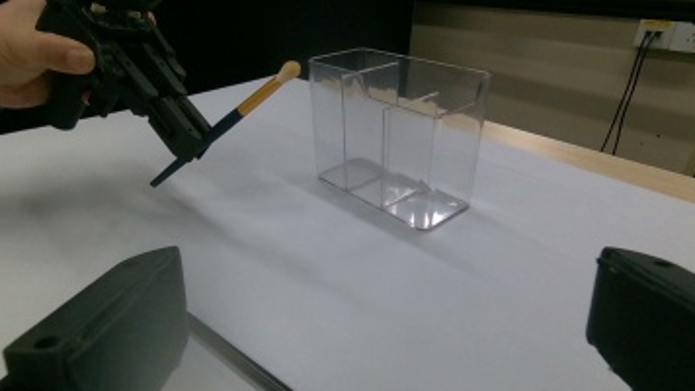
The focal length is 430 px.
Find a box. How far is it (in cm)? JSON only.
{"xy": [401, 133], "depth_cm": 27.6}
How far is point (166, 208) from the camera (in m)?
0.342
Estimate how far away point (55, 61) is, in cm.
25.9
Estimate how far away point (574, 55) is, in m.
1.295
